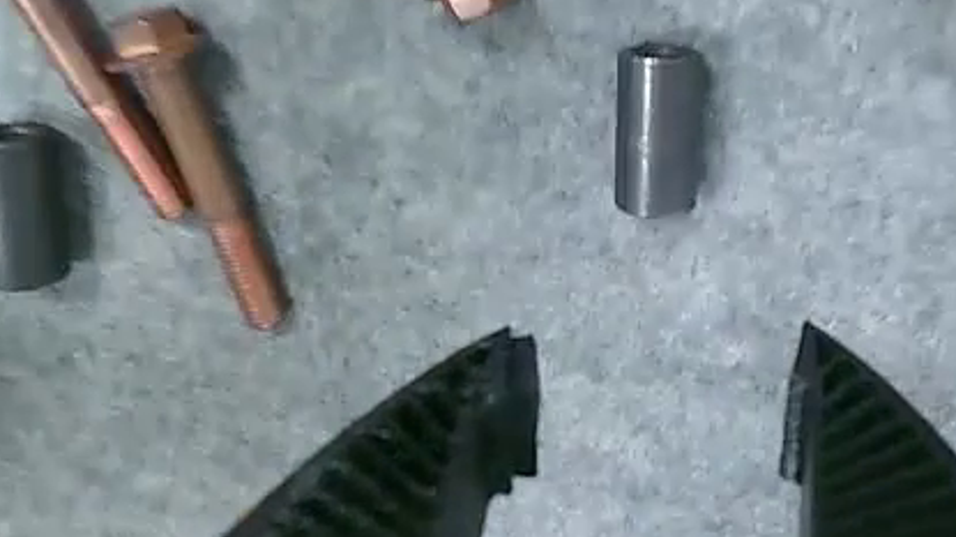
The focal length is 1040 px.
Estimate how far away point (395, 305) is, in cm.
24.5
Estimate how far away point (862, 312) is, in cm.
24.0
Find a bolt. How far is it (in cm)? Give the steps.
Pixel: (157, 42)
Endpoints: (144, 15), (237, 302)
Apparent size = √((237 − 144)² + (302 − 15)²) = 302 px
Physical size ≈ 6.6 cm
Distance = focal length × physical size / apparent size = 1040 × 6.6 / 302 = 22.7 cm
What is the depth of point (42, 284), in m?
0.24
